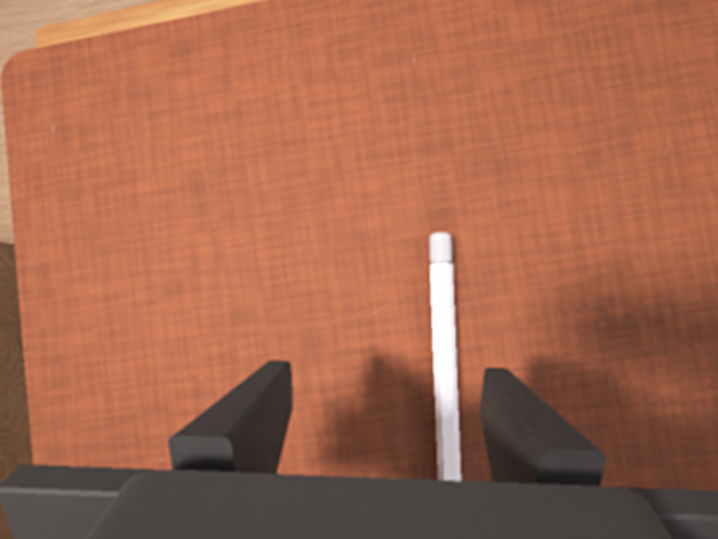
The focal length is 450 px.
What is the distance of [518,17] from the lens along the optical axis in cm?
17.2

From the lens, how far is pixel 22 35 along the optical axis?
93.8cm

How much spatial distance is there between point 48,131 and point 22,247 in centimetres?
5.0

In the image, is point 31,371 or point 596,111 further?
point 31,371

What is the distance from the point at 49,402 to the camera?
188 mm

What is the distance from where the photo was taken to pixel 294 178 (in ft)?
0.592

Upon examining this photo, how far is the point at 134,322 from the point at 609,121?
199 millimetres

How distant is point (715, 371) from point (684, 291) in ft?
0.097

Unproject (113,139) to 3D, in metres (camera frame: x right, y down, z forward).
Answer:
(-0.101, -0.053, 0.193)

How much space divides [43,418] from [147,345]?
53mm

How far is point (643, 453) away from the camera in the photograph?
15.5 cm

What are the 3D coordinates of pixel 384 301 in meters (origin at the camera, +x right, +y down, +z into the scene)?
(0.010, 0.012, 0.172)

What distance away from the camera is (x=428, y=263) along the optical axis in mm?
170

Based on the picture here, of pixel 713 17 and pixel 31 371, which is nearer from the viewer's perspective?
pixel 713 17

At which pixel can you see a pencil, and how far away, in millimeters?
[444,356], 160 millimeters

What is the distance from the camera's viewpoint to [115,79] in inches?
7.66

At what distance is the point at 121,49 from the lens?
0.640ft
